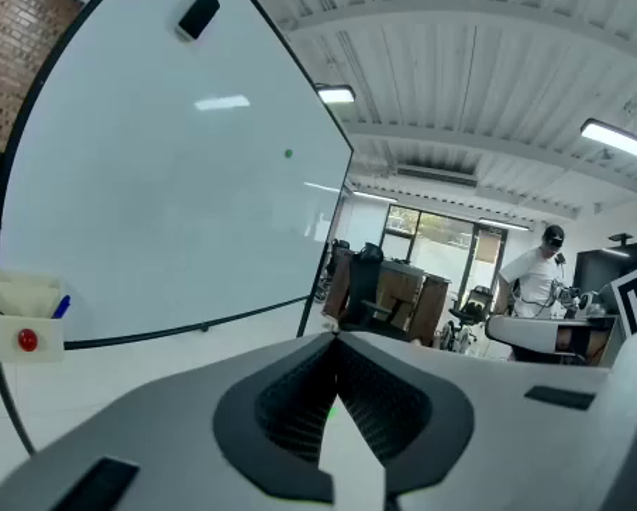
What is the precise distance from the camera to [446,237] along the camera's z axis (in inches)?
174.10

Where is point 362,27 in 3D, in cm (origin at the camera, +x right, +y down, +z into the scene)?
(32.1, -185.6, 113.2)

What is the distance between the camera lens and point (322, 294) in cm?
410.4

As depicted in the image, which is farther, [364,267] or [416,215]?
[416,215]

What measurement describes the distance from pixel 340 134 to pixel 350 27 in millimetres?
1085

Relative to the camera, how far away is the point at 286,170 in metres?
0.725

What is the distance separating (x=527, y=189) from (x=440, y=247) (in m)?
2.247

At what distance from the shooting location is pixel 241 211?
61.2 cm

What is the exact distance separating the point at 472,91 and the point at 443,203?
3.201 m

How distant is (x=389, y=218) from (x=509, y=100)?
3.630 m

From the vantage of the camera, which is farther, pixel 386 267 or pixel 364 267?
pixel 386 267

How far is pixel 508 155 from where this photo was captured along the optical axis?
6.179 feet

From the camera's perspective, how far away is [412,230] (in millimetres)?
4618

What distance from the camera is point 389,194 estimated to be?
15.651 ft

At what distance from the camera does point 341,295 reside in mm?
2690

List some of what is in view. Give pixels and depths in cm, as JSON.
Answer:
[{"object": "green magnet", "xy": [289, 154], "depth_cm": 71.0}]

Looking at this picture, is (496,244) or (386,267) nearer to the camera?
(386,267)

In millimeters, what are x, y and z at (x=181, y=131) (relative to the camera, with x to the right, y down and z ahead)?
(-303, -252, 373)
